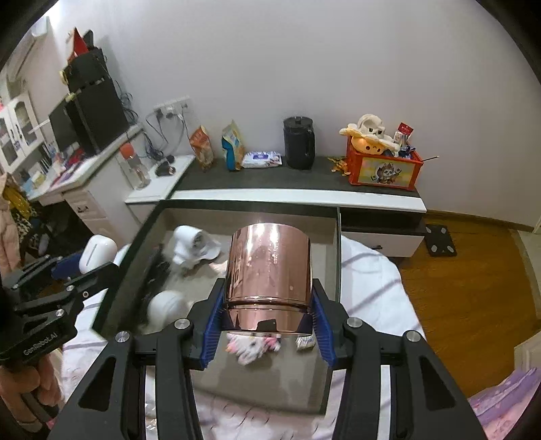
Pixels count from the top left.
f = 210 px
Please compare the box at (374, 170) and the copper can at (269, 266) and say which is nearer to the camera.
the copper can
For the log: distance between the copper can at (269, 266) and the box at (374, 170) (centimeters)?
84.5 centimeters
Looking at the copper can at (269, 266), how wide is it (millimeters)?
44 millimeters
